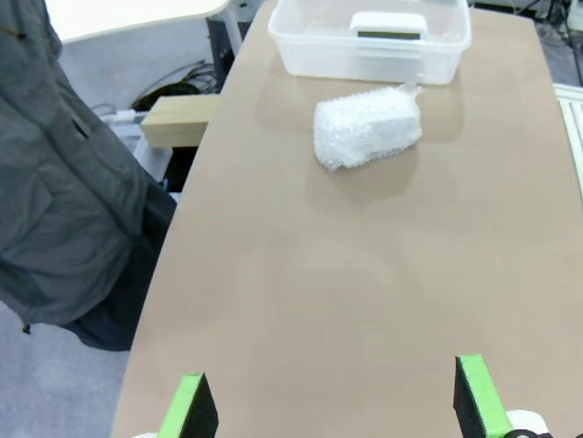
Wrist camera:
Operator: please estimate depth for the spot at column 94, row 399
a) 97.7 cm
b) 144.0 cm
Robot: b) 144.0 cm
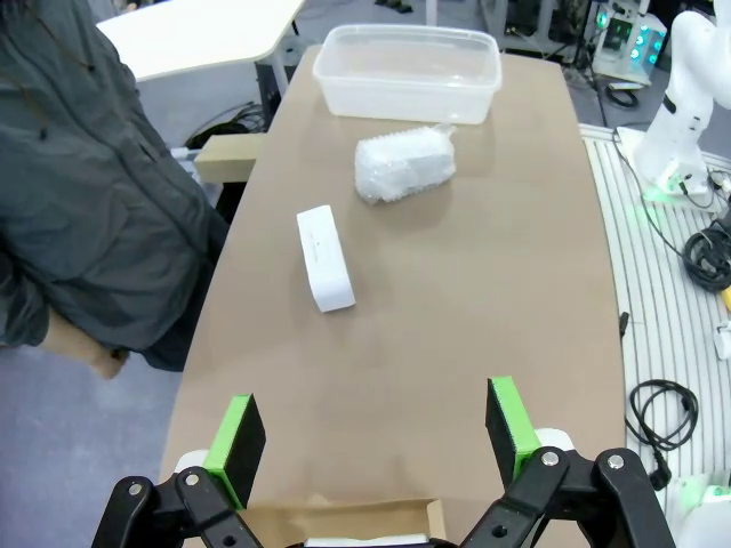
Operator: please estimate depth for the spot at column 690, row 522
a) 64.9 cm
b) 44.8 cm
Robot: b) 44.8 cm
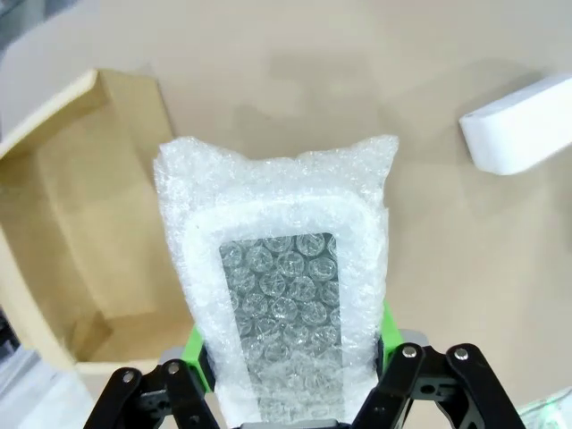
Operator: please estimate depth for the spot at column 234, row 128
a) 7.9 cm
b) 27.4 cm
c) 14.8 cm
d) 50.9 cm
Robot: b) 27.4 cm
